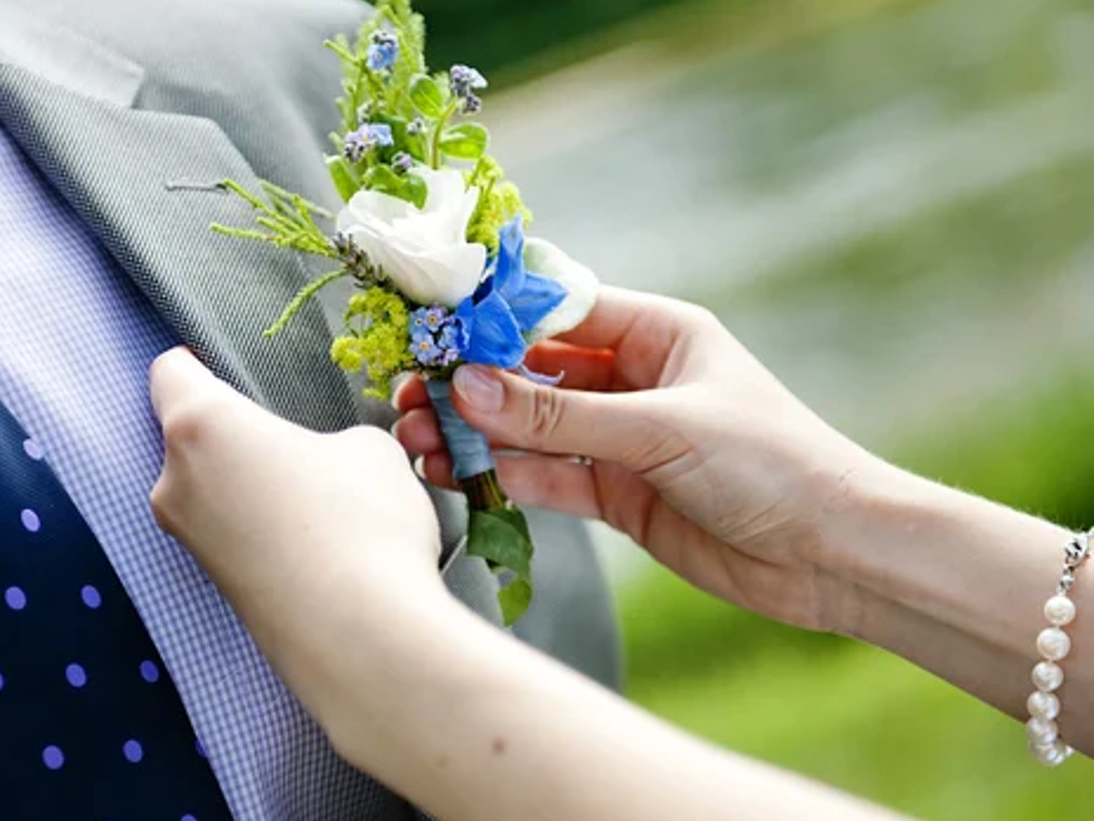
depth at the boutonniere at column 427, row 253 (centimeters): 53.4
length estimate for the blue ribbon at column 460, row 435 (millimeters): 25
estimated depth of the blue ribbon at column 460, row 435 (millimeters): 575
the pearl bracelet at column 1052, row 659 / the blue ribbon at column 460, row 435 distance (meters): 0.159
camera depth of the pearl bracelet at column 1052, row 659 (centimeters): 58.5
